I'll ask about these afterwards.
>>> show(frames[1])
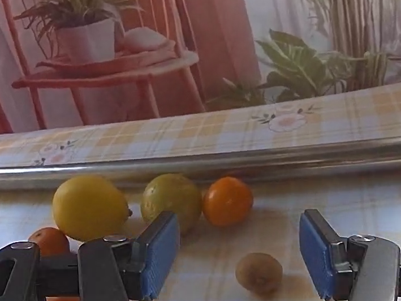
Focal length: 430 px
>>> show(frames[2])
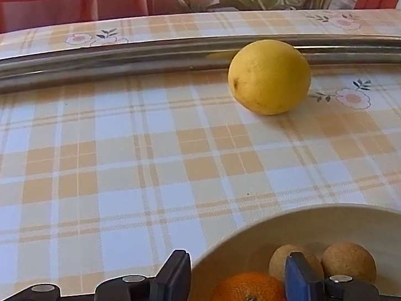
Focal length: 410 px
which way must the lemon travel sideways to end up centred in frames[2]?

Left

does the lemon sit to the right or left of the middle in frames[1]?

Left

